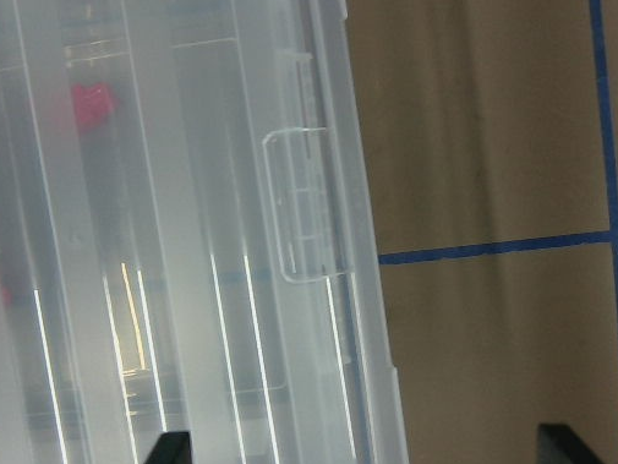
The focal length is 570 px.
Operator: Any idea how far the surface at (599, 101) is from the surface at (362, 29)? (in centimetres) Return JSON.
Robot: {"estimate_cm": 21.2}
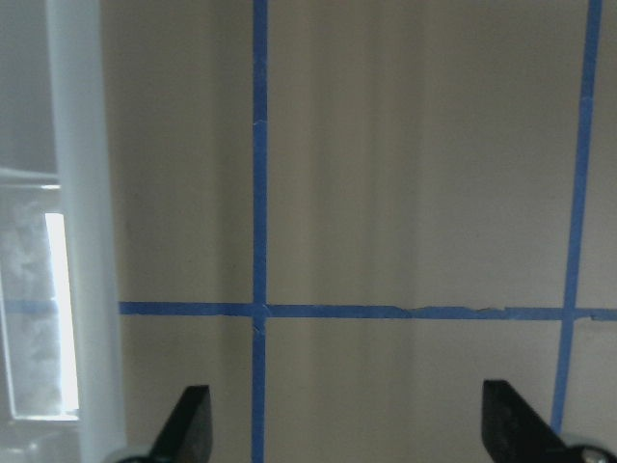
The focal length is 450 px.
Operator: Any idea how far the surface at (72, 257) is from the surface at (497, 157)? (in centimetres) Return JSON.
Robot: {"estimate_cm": 31.7}
